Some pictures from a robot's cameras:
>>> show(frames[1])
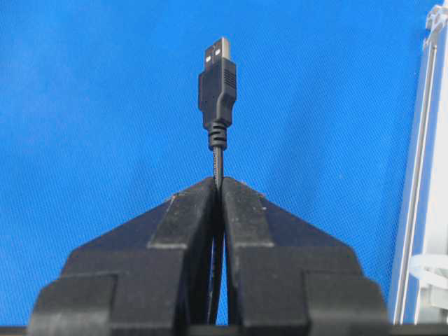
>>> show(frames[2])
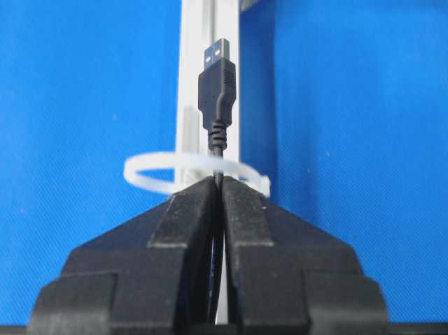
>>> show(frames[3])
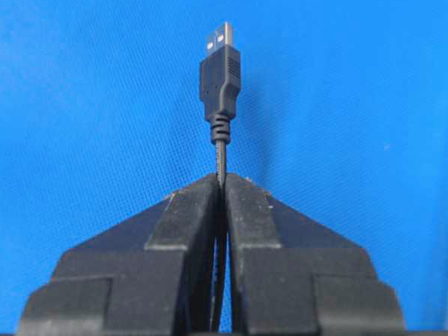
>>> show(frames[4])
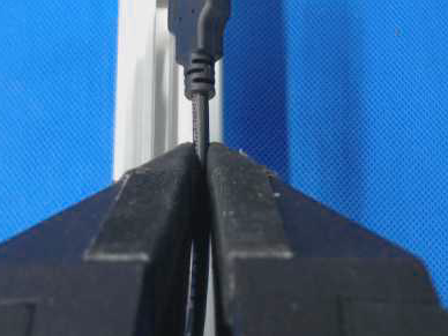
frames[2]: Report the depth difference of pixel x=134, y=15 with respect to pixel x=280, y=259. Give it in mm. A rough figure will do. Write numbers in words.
One hundred eighty millimetres
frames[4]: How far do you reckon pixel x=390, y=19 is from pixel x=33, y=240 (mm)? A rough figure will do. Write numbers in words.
One hundred eighty-one millimetres
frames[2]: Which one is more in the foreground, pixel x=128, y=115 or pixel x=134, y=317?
Pixel x=134, y=317
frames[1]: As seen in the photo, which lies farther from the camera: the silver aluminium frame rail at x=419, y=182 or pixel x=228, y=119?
The silver aluminium frame rail at x=419, y=182
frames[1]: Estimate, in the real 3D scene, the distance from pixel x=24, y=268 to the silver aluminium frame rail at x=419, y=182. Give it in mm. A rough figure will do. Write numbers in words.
One hundred ninety-five millimetres
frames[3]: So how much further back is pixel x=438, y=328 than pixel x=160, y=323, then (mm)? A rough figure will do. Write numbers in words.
One hundred one millimetres
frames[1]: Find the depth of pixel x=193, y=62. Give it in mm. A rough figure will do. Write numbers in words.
Two hundred sixty millimetres
